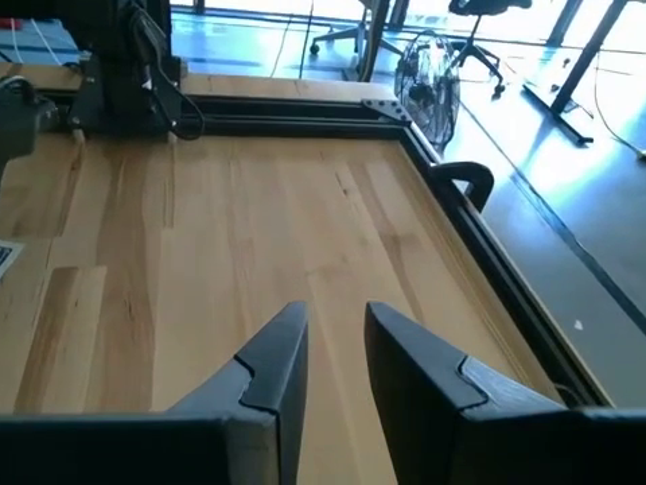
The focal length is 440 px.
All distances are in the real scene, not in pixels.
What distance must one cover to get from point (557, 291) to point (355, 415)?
1.67 meters

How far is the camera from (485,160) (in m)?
2.39

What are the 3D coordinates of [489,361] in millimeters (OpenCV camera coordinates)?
(141, 101, 377)

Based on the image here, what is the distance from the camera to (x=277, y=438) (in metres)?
0.06

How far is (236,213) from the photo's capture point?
0.46 meters

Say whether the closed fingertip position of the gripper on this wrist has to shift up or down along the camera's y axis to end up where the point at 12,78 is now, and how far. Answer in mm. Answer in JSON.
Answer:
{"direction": "up", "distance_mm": 140}

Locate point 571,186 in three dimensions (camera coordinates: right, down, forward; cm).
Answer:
(129.9, -29.3, 235.2)

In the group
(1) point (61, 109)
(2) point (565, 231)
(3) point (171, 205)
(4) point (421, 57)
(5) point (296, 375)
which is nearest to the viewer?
(5) point (296, 375)

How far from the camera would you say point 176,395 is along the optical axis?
1.000 ft

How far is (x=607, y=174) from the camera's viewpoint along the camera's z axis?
2.50 meters

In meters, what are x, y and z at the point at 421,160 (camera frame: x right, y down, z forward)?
(0.127, -0.105, 0.574)

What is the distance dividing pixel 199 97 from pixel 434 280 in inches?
15.45

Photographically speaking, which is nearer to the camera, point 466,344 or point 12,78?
point 12,78

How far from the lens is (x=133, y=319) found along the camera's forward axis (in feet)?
1.12

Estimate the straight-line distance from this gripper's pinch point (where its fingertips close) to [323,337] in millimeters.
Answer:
261

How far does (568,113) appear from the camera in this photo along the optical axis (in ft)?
9.91

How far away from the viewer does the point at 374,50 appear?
2633 mm

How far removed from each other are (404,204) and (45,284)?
37.6 cm

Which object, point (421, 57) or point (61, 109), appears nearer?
point (61, 109)

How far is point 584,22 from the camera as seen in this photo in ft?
11.68

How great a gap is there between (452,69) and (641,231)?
129.2cm

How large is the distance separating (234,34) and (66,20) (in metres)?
3.03

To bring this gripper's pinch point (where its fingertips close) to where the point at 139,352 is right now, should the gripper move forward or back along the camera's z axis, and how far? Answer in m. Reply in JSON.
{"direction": "forward", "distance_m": 0.213}

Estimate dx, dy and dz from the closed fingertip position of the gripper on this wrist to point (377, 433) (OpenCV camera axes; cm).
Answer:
(3.4, 11.7, 20.4)

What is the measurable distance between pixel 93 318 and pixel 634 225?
97.83 inches

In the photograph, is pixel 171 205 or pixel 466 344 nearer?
pixel 466 344

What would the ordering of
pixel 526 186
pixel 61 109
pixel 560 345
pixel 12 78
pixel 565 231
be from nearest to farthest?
pixel 12 78, pixel 560 345, pixel 61 109, pixel 565 231, pixel 526 186
